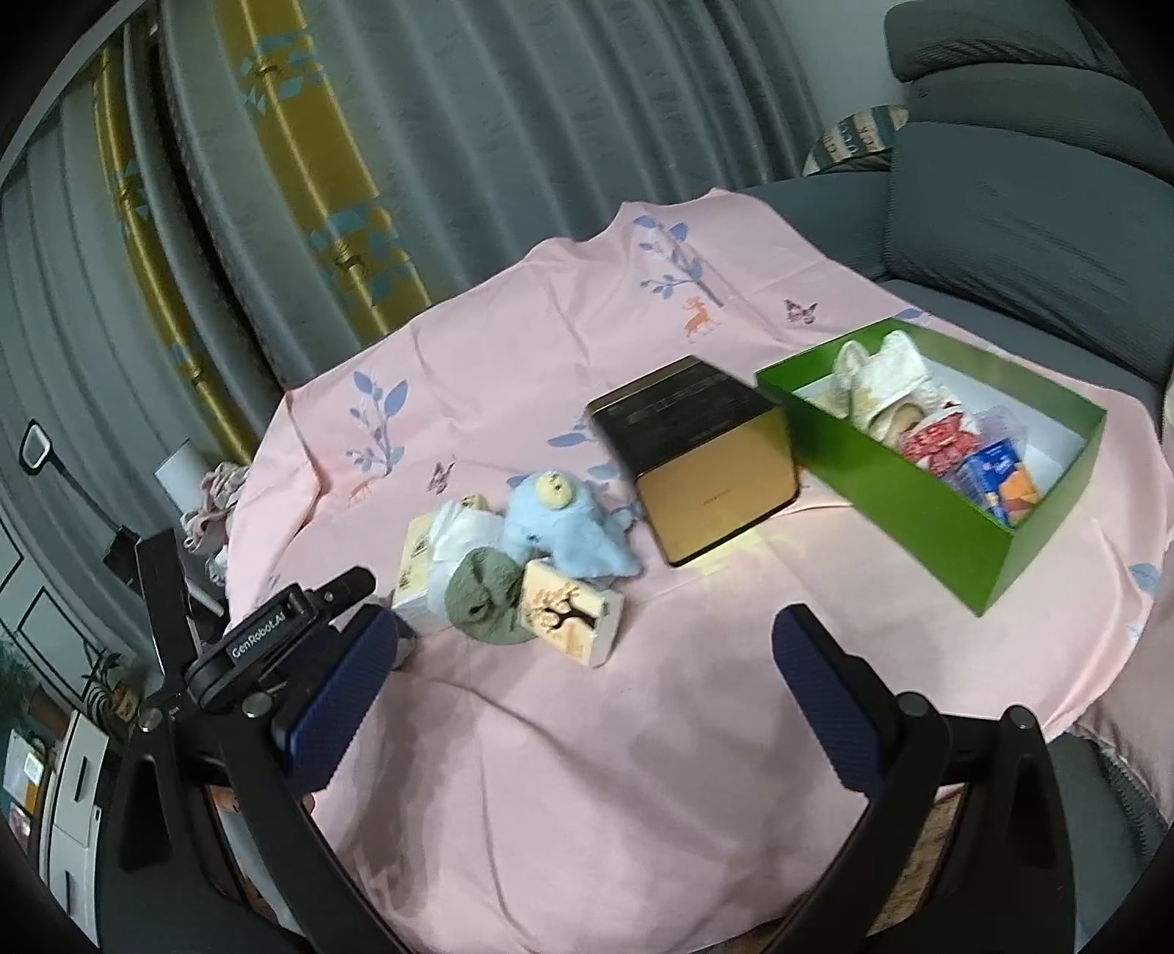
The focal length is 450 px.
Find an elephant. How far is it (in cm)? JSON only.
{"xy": [566, 529], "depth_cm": 30.6}
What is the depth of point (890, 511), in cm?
25.7
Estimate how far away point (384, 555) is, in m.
0.505
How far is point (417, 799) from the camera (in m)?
0.235
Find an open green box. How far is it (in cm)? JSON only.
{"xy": [918, 500], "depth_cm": 22.1}
